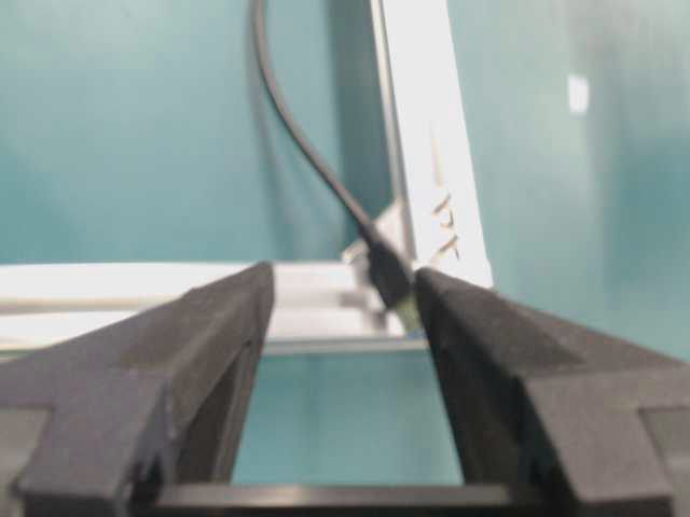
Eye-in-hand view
Is the spot at (546,256) or is the plug the farther one from the camera?
=> spot at (546,256)
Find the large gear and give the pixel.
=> large gear not visible
